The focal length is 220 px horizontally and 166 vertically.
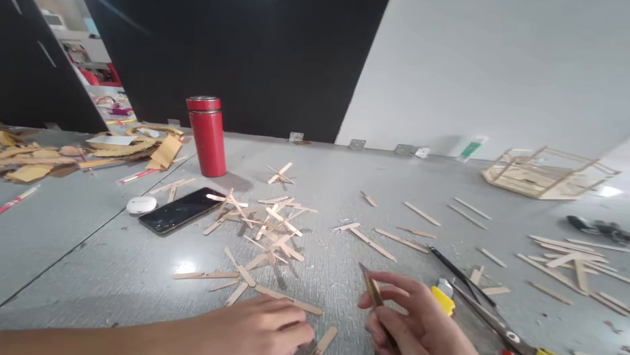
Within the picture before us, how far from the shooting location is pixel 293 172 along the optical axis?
2.013 feet

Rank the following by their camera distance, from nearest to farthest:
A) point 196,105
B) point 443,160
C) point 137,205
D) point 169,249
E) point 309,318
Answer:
point 309,318 < point 169,249 < point 137,205 < point 196,105 < point 443,160

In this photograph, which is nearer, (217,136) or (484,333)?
(484,333)

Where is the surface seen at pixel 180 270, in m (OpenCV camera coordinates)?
(-0.189, 0.176, 0.260)

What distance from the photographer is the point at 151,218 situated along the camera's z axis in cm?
33.9

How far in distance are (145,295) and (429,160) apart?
2.987 ft

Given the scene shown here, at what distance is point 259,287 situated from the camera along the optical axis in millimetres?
271

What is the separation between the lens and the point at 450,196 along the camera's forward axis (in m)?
0.629

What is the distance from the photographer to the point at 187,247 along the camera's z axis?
303mm

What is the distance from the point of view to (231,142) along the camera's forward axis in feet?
2.464

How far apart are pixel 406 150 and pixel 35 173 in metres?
1.067

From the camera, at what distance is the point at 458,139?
3.017 ft

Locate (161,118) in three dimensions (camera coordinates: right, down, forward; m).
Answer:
(-0.606, -0.315, 0.802)

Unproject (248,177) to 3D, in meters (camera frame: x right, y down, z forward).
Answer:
(-0.170, -0.003, 0.545)

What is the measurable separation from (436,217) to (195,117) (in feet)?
1.868

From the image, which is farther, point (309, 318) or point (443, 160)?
point (443, 160)

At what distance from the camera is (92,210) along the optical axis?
32.4 cm

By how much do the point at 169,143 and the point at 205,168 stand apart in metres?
0.196

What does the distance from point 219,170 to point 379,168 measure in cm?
48.0

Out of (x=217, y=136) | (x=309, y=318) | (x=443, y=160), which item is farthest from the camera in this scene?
(x=443, y=160)

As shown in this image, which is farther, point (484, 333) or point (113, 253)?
point (484, 333)

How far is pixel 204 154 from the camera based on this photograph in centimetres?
47.5

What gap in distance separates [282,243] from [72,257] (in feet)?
1.056
